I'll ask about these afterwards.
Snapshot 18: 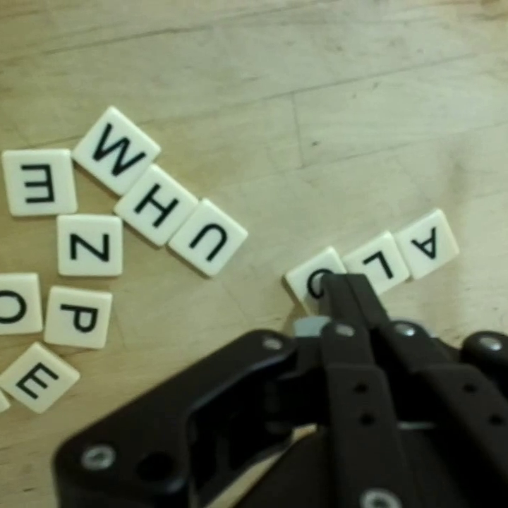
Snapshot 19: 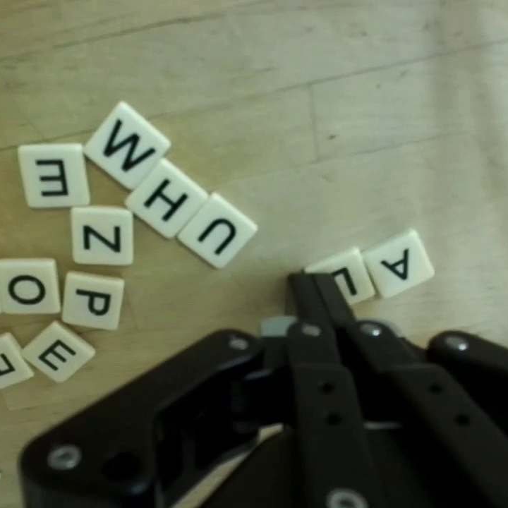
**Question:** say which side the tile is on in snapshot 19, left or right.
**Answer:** Left.

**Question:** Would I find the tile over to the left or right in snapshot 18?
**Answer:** Left.

